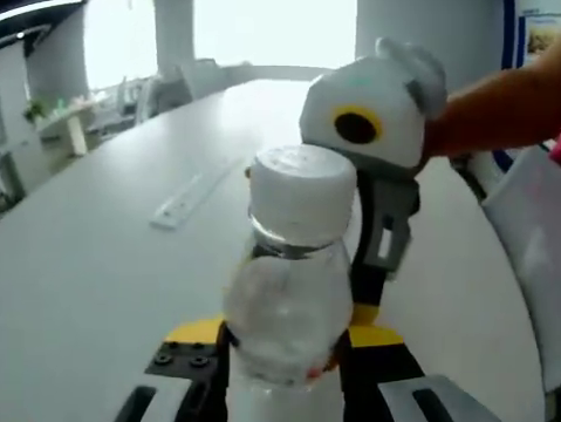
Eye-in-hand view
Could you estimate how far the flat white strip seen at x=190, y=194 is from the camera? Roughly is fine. 44 centimetres, roughly.
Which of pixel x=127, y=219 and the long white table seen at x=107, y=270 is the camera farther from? Pixel x=127, y=219 is more distant.
